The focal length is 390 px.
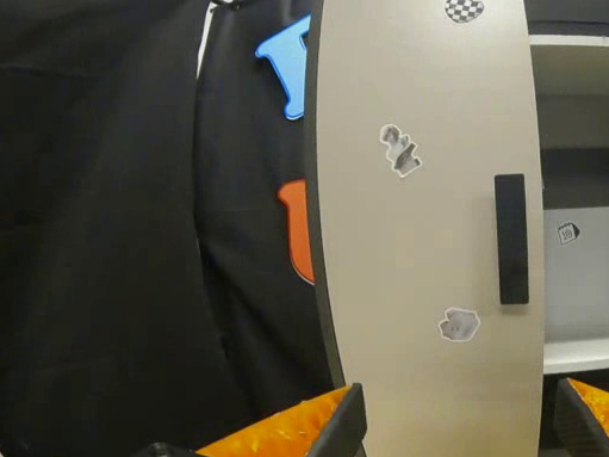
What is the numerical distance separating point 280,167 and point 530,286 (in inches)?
29.68

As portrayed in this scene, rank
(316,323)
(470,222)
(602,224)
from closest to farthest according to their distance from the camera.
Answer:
(470,222) < (602,224) < (316,323)

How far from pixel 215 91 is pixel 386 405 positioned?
97.3 centimetres

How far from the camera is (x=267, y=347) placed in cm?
101.8

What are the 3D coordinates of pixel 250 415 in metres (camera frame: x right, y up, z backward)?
(-0.219, -0.615, -1.031)

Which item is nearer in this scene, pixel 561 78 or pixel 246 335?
pixel 561 78

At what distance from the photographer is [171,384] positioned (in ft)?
2.80

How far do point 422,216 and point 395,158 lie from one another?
0.08 meters

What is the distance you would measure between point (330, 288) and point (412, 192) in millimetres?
158

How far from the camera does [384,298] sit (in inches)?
16.33

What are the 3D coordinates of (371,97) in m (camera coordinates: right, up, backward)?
(0.065, 0.164, -0.396)

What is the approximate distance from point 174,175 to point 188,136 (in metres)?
0.13

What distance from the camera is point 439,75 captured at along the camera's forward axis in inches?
14.18

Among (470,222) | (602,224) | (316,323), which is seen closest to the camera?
(470,222)

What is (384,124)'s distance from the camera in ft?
1.29

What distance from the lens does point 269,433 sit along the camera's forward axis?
112 mm

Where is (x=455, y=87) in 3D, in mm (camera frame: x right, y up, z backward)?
(148, 171, -353)

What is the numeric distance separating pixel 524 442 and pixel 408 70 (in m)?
0.54

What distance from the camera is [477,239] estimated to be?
14.16 inches

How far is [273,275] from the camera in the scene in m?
0.98

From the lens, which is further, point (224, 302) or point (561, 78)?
point (224, 302)

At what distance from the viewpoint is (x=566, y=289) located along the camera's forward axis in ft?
1.81

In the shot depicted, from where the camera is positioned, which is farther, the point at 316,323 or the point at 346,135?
the point at 316,323
